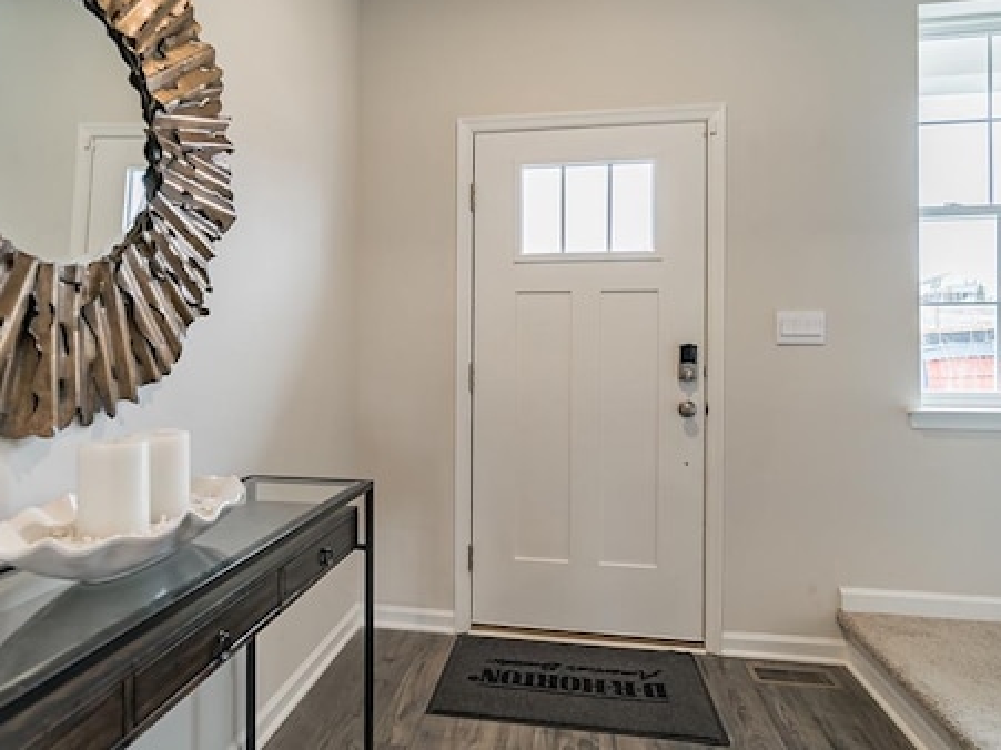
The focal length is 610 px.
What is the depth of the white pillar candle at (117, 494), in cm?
89.5
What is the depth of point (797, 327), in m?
2.348
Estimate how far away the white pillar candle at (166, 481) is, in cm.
99.4
